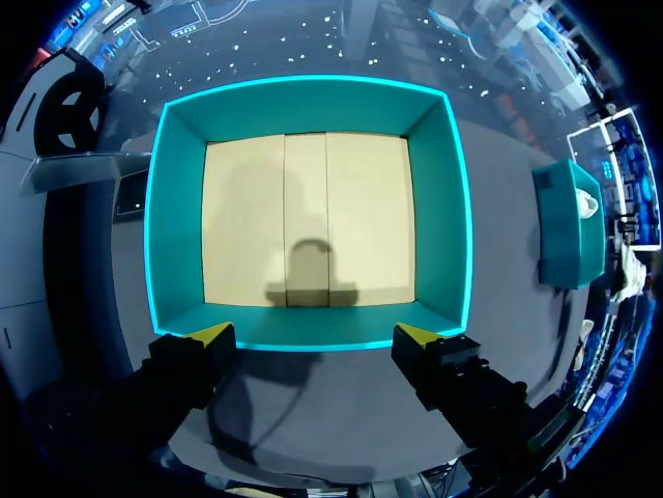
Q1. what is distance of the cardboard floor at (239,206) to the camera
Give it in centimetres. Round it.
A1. 33 centimetres

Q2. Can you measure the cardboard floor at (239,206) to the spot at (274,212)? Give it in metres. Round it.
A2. 0.06 metres

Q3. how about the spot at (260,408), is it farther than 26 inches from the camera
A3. No

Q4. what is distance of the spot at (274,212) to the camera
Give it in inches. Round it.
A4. 13 inches

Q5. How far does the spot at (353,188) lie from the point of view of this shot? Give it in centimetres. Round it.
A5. 33 centimetres

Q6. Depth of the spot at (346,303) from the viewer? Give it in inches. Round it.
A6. 13 inches

